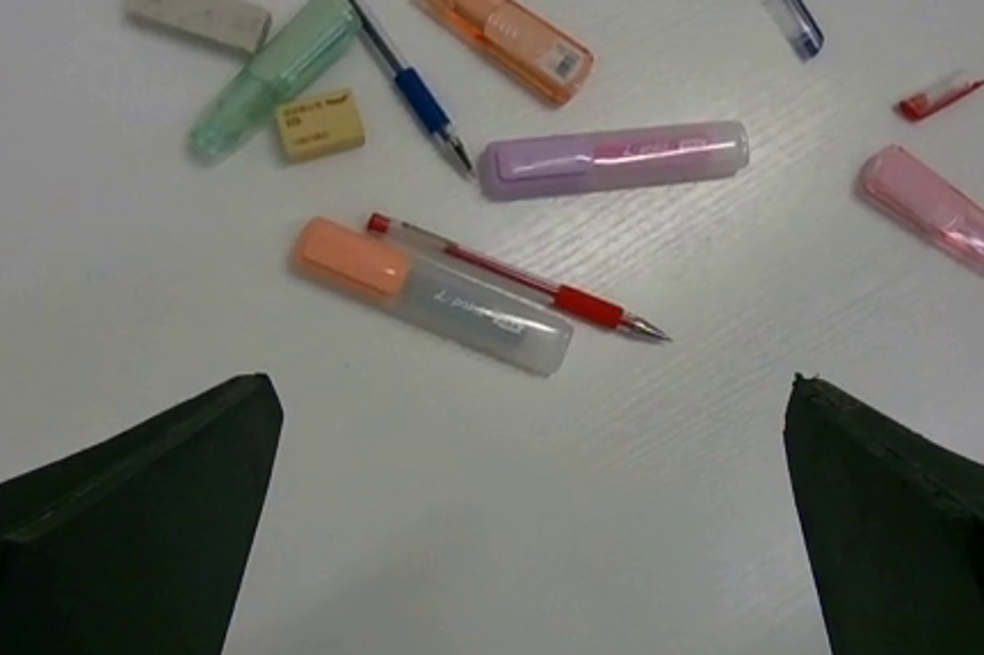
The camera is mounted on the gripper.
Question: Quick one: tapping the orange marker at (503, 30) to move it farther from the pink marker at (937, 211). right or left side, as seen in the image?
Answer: right

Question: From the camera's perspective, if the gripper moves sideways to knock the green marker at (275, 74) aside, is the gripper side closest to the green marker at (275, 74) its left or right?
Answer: left

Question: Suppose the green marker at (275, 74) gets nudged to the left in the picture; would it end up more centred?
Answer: no

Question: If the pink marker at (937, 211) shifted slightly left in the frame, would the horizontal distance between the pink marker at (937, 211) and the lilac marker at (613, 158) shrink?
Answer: yes

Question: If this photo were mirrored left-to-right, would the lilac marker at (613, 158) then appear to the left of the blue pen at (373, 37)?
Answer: yes

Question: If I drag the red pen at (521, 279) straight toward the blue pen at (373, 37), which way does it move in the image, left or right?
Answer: left

